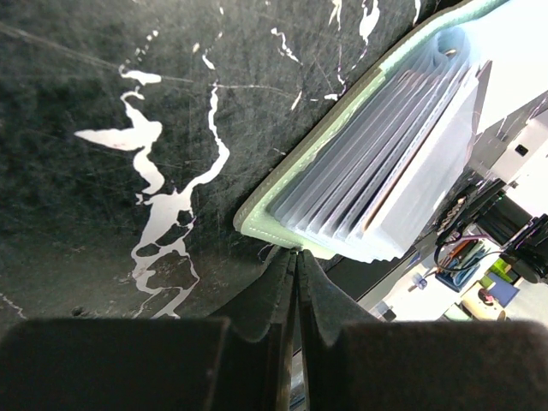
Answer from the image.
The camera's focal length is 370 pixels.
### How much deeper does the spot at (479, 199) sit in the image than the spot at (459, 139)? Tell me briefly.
Around 36.2 cm, I think.

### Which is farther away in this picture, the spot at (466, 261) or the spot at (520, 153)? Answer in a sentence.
That would be the spot at (466, 261).

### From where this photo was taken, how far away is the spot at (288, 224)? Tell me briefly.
Somewhere near 10.7 cm.

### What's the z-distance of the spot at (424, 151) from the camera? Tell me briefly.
Looks like 9.6 cm.

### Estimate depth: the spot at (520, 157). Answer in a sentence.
The depth is 33.3 cm.

